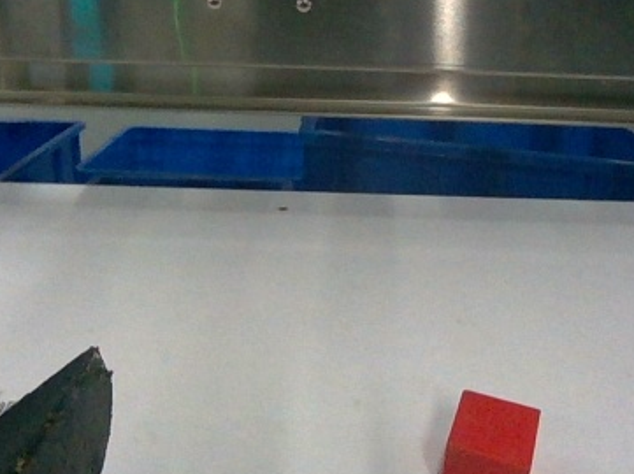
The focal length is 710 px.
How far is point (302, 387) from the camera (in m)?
0.372
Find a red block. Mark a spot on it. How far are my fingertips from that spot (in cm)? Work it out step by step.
Where the fingertips would meet: pixel (399, 379), depth ≈ 10.1 cm
Red block: pixel (487, 452), depth ≈ 29.1 cm
Ahead = object depth − fingertip depth = 29.1 − 10.1 = 19.0 cm
Right of the fingertips ≈ 5.3 cm
Down from the fingertips ≈ 7.3 cm
Total distance = √(ahead² + right² + down²) = √(19.0² + 5.3² + 7.3²) = 21.0 cm
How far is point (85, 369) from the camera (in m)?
0.092
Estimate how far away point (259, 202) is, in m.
0.537
